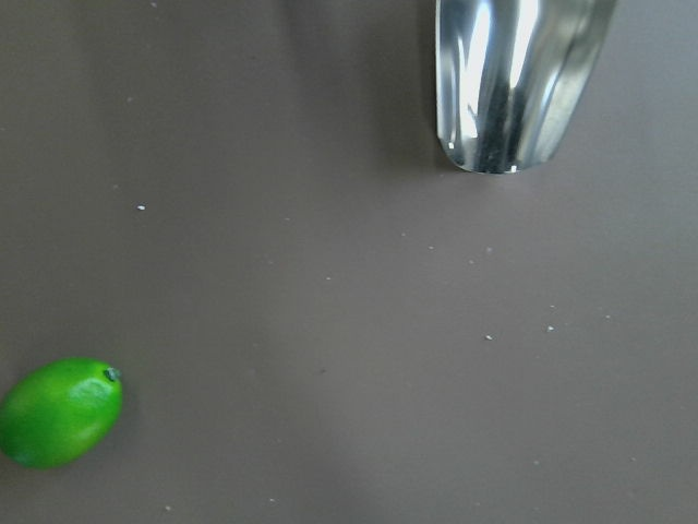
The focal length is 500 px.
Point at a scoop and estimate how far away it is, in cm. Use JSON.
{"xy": [495, 120], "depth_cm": 28.3}
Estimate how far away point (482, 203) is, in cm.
30.5
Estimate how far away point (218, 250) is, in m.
0.301
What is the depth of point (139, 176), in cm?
29.6
